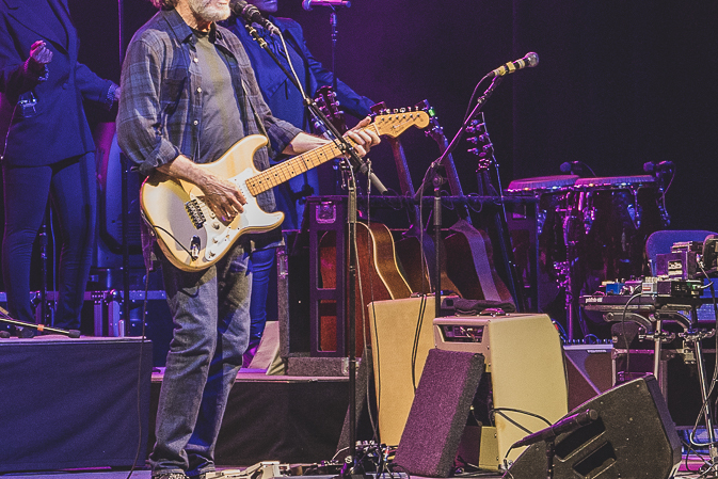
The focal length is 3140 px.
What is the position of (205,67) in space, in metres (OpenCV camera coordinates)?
(-0.55, -0.61, 11.17)

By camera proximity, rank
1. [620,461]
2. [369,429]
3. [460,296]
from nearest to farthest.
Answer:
[620,461]
[369,429]
[460,296]

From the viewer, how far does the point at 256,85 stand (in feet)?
37.6

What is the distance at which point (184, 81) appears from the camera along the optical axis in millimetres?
11103

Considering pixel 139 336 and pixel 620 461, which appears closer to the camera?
pixel 620 461

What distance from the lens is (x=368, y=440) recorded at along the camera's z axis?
39.3ft

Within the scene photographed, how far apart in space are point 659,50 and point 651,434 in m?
9.22

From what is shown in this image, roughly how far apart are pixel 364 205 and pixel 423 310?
2.35 metres

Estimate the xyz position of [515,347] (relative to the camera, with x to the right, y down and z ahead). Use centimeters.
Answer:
(66, 46, 1330)

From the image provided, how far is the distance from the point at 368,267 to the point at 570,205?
4.84 metres

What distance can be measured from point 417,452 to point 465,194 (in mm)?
5888

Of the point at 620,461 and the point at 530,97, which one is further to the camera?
the point at 530,97

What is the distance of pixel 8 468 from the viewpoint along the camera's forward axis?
46.6 ft

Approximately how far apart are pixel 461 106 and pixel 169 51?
901 cm

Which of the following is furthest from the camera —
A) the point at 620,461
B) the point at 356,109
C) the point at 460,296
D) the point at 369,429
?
the point at 356,109

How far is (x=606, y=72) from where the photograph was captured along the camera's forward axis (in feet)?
64.5

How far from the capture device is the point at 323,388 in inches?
538

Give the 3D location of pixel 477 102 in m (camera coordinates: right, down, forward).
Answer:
(0.60, -0.69, 15.95)

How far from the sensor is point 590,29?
19484 mm

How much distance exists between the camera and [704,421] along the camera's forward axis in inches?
594

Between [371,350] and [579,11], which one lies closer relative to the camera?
[371,350]

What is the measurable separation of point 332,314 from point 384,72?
5487mm

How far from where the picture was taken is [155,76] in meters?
10.9
